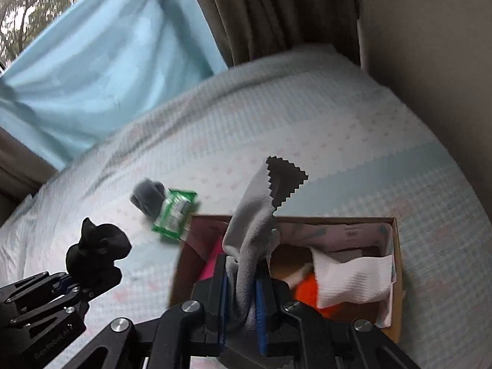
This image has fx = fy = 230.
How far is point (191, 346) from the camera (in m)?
0.065
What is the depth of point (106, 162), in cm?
71.1
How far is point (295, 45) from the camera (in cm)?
70.6
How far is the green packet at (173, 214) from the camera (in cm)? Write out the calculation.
Real size ≈ 10.8 cm
Edges: (165, 236), (183, 190)
Size in the image = √((183 − 165)² + (236 − 190)²) = 49 px
Depth = focal length × real size / size in the image = 230 × 10.8 / 49 = 50.7 cm
